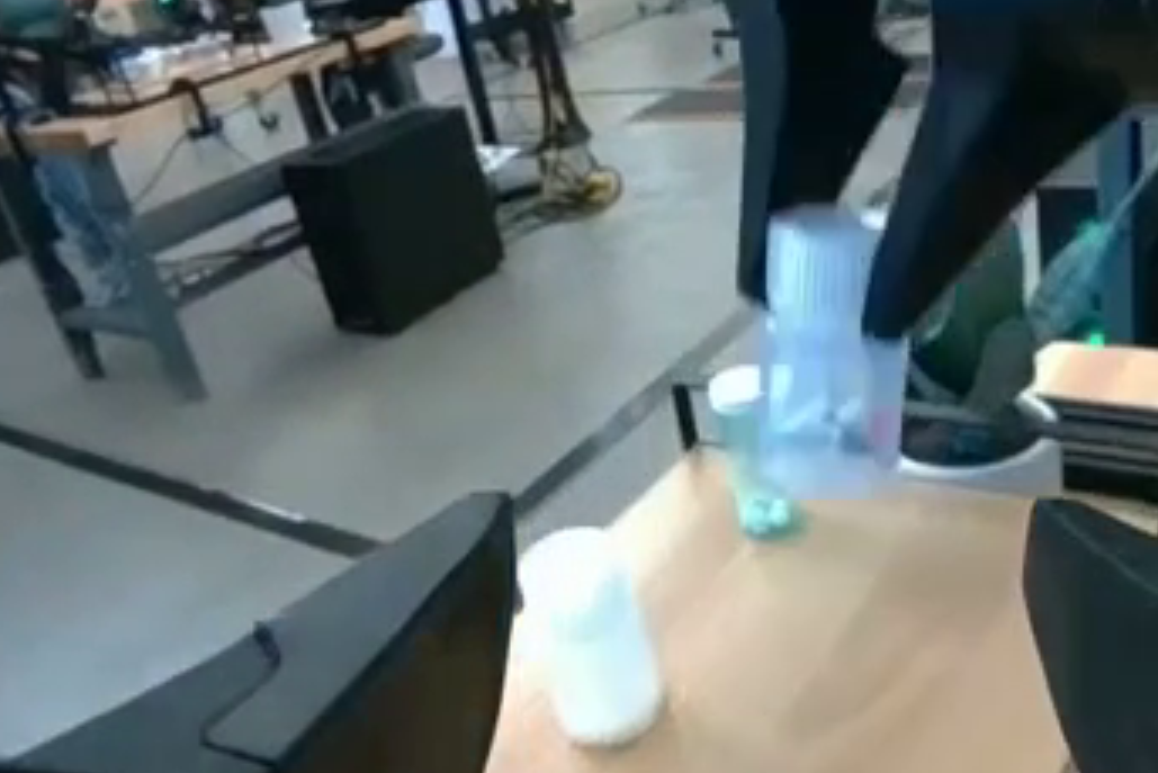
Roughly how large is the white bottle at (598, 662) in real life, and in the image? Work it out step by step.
Physical span ≈ 6.6 cm
Edge pixels: (556, 536), (625, 744)
Span in the image = sqrt((625 - 556)^2 + (744 - 536)^2) = 219 px
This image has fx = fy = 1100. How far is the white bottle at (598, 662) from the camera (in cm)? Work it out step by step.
Distance from the camera = focal length * physical span / span in the image = 1100 * 6.6 / 219 = 33.2 cm
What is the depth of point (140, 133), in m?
2.980
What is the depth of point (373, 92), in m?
3.913
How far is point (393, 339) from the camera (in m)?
3.416
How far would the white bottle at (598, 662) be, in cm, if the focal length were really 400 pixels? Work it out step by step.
Distance from the camera = focal length * physical span / span in the image = 400 * 6.6 / 219 = 12.1 cm
